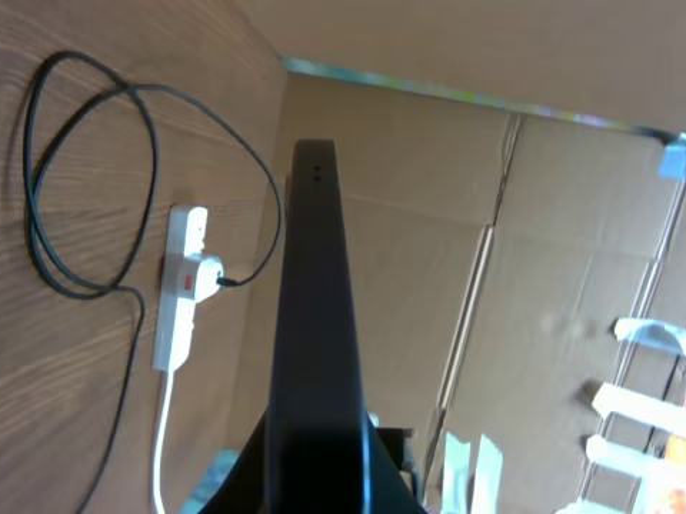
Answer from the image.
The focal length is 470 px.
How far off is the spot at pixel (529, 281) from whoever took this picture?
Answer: 89.0 centimetres.
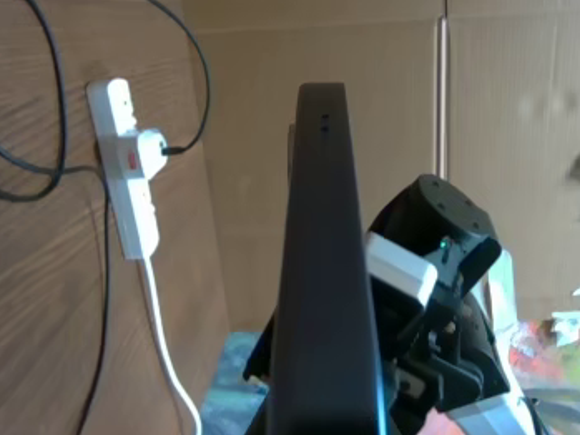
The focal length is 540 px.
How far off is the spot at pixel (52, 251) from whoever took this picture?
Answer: 49.9 centimetres.
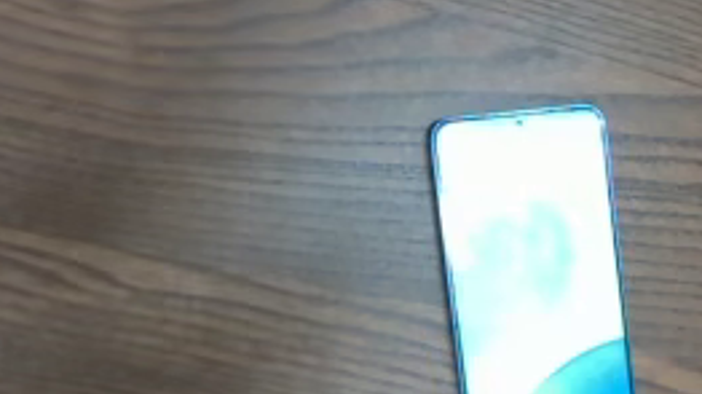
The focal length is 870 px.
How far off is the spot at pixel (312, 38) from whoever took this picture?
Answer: 35.7 centimetres.
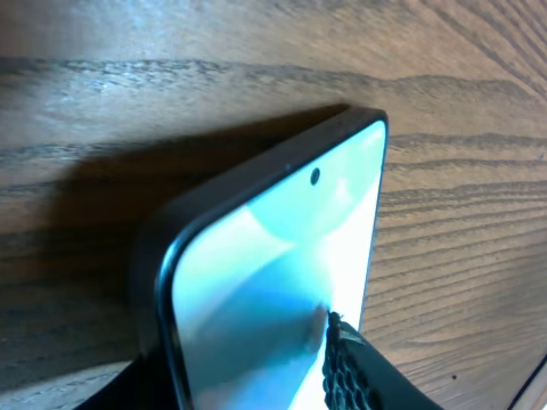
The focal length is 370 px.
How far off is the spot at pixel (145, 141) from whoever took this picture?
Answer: 7.0 centimetres.
